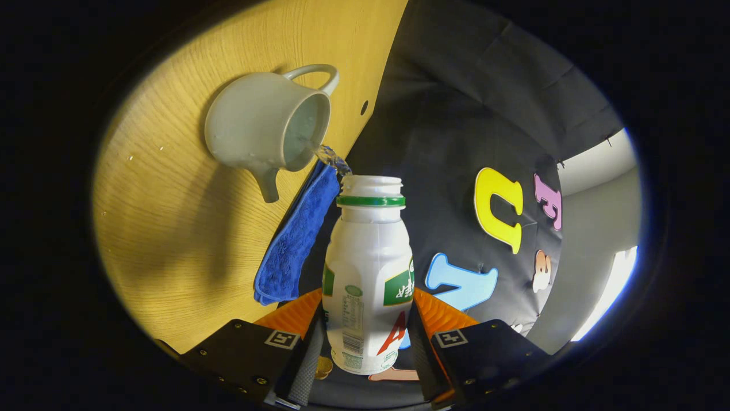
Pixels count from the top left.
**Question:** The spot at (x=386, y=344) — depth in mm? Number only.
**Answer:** 85

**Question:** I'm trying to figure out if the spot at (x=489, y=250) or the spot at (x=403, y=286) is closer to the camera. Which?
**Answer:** spot at (x=403, y=286)

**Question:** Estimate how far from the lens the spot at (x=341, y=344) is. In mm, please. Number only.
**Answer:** 89

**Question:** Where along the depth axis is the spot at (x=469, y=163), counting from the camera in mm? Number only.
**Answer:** 550

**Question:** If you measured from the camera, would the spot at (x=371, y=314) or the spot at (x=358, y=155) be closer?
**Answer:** spot at (x=371, y=314)

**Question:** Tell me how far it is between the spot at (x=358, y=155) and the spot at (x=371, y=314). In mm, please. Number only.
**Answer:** 517

